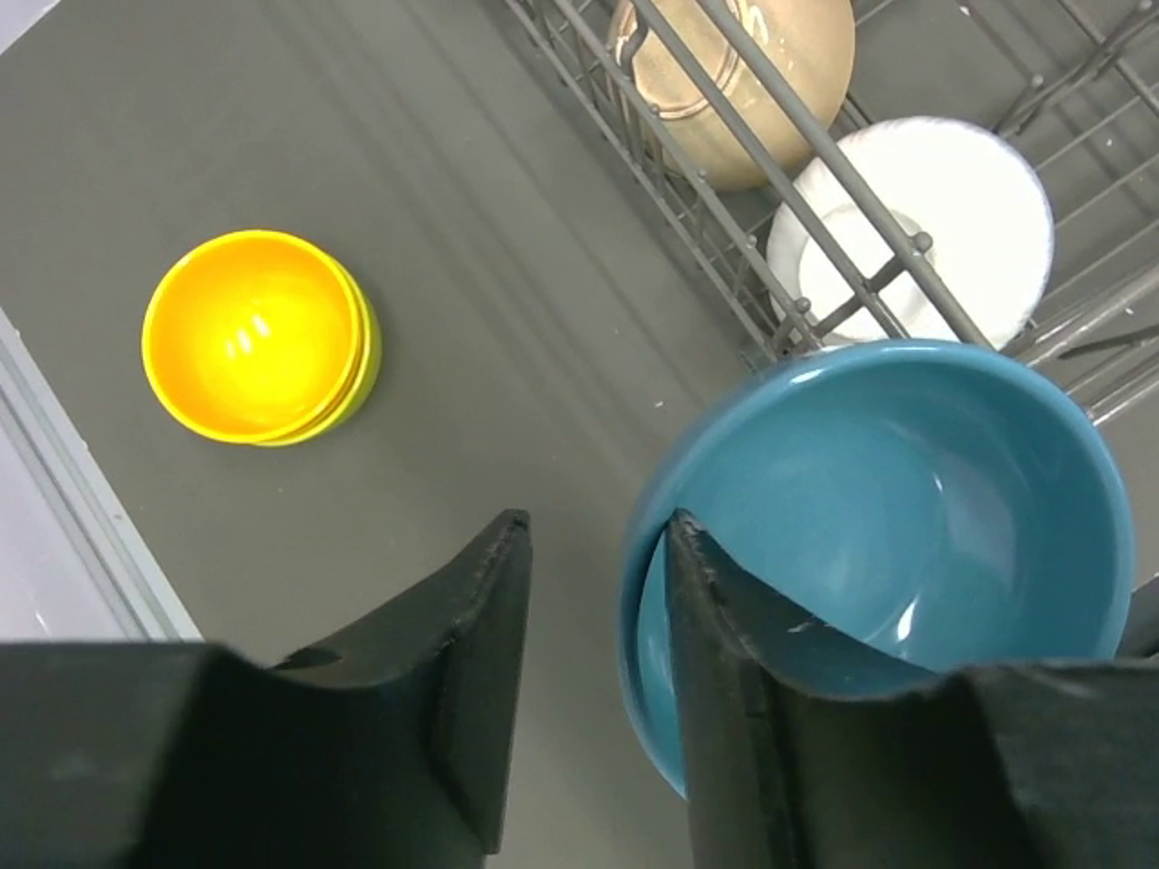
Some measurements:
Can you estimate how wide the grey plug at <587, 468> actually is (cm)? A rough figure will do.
Not in this picture
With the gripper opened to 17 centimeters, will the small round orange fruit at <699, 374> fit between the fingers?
Not in this picture
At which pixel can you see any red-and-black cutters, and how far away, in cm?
Not in the image
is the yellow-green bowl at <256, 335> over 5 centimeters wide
Yes
